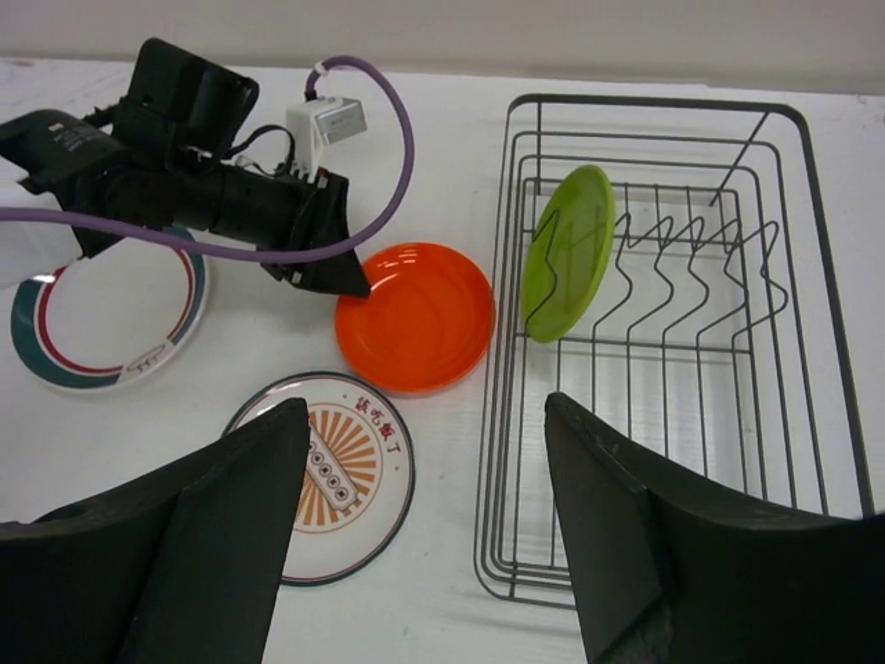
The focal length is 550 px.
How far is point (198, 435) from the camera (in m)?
0.497
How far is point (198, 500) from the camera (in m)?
0.084
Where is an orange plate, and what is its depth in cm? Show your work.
Location: (419, 332)
Endpoints: (336, 317), (492, 317)
Span in pixels = 492 - 336 = 156 px
Physical span: about 14.7 cm
Distance = focal length * physical span / span in pixels = 550 * 14.7 / 156 = 51.8 cm
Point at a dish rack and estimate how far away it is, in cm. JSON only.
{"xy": [708, 352], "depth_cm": 49.6}
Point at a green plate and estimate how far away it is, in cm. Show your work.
Location: (570, 249)
Endpoints: (542, 342), (595, 166)
Span in pixels = sqrt((595 - 542)^2 + (342 - 166)^2) = 184 px
Physical span: about 14.7 cm
Distance = focal length * physical span / span in pixels = 550 * 14.7 / 184 = 43.9 cm
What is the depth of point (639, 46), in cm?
58.3
